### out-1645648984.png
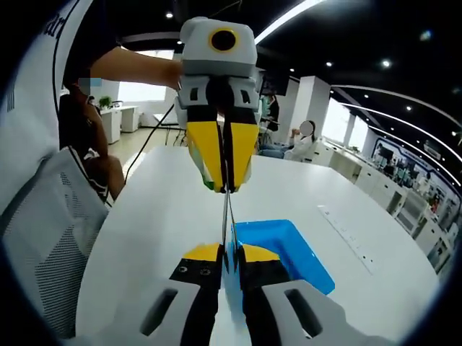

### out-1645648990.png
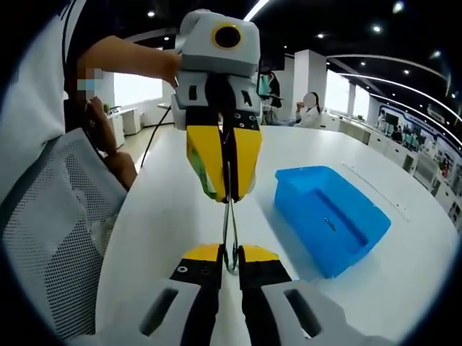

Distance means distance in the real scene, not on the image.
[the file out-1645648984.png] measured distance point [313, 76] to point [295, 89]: 86 cm
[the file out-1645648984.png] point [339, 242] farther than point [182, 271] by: 23 cm
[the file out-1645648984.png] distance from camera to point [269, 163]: 73 cm
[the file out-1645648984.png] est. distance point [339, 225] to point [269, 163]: 44 cm
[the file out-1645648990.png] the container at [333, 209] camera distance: 22 cm
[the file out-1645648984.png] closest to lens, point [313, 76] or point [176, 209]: point [176, 209]
